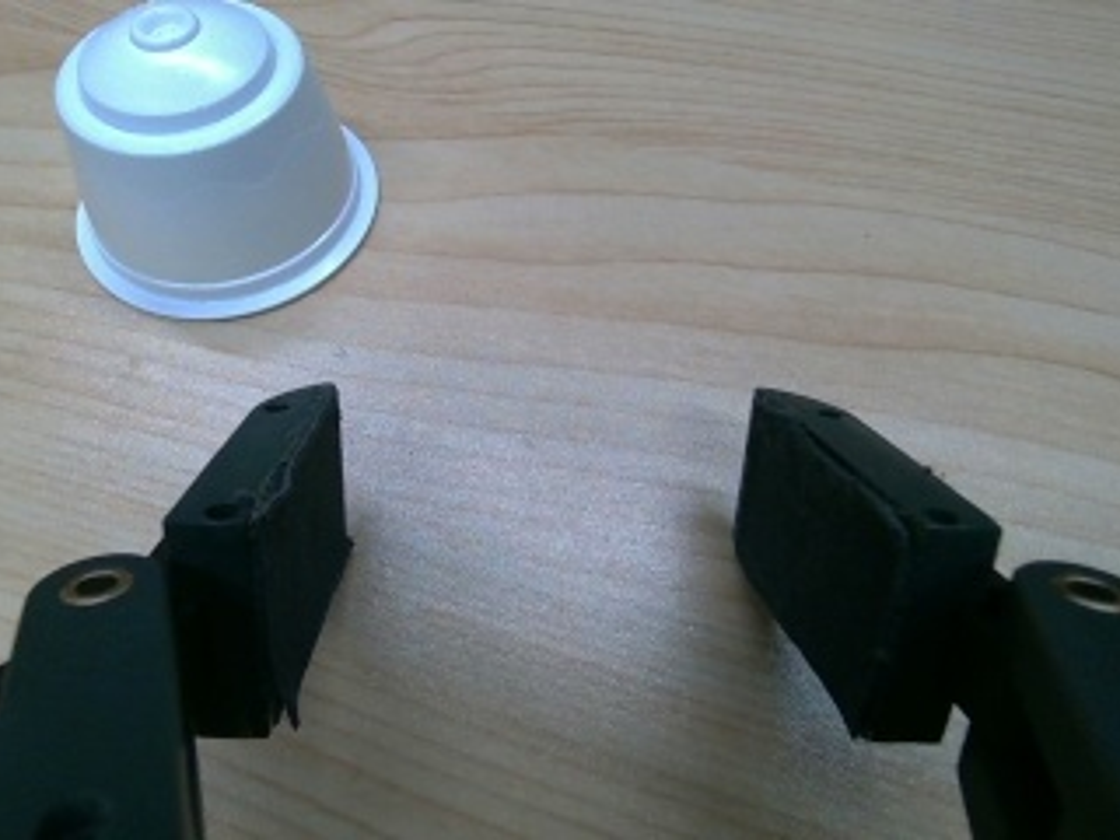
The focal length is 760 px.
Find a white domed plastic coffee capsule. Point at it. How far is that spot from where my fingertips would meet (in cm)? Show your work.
Where the fingertips would meet: at (541, 464), depth ≈ 11.2 cm
White domed plastic coffee capsule: at (229, 183), depth ≈ 11.2 cm
Ahead = object depth - fingertip depth = 11.2 - 11.2 = 0.0 cm
Right of the fingertips ≈ -4.6 cm
Down from the fingertips ≈ -4.1 cm
Total distance = sqrt(ahead^2 + right^2 + down^2) = sqrt(0.0^2 + (-4.6)^2 + (-4.1)^2) = 6.2 cm
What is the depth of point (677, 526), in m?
0.108
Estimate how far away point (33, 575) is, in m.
0.104
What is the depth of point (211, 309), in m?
0.125
